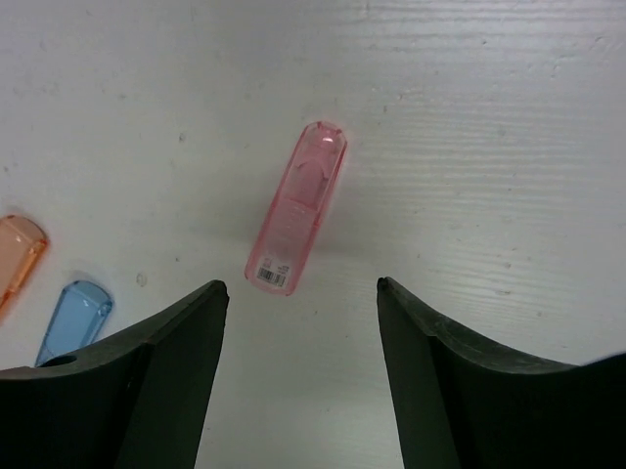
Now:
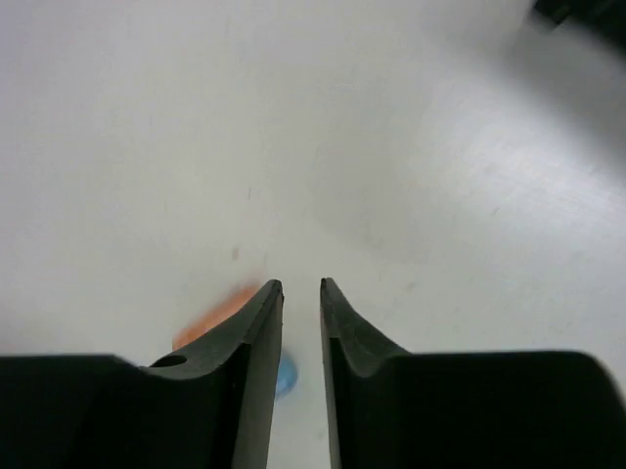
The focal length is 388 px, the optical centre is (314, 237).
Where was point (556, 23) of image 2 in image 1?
out of view
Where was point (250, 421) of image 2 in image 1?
on the gripper
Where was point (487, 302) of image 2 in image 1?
[277, 118]
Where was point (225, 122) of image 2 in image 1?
out of view
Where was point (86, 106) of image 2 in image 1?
out of view
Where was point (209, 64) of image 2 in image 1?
out of view
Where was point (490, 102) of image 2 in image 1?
out of view
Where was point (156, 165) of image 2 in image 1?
out of view
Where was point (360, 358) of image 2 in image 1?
on the gripper
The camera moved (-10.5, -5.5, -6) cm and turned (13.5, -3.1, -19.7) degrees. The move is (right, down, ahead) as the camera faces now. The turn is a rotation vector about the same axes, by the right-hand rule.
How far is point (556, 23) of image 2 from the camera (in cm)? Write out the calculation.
Same point in image 1: out of view, so can't triangulate
Estimated depth ≈ 23.2 cm
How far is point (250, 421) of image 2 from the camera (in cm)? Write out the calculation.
Same point in image 1: it moves with the camera, so can't triangulate
Estimated depth ≈ 7.3 cm
